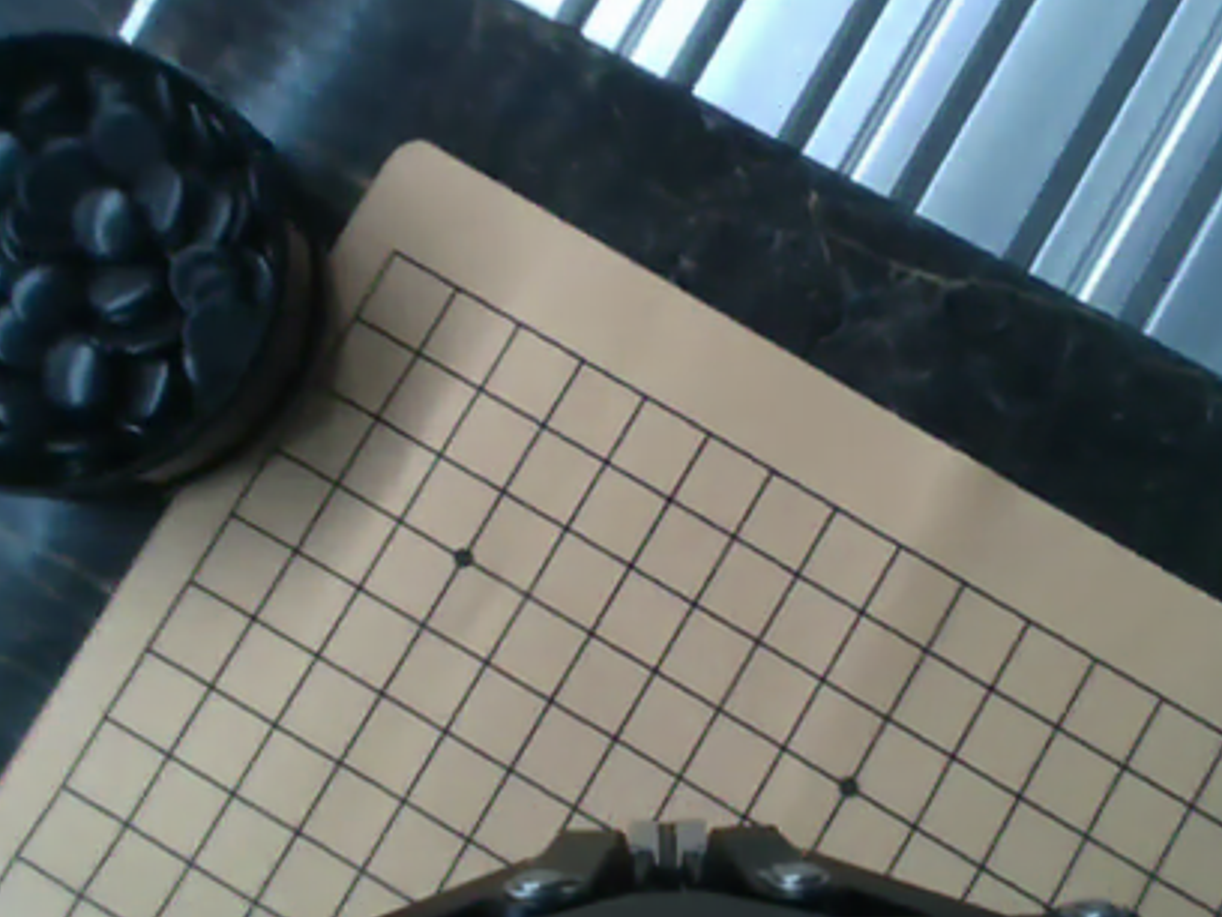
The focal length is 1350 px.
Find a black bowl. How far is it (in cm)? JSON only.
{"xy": [28, 85], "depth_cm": 38.5}
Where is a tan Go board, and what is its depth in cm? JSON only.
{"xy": [765, 609], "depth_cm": 41.2}
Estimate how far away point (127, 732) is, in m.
0.41
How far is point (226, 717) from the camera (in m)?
0.41
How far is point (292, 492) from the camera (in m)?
0.42
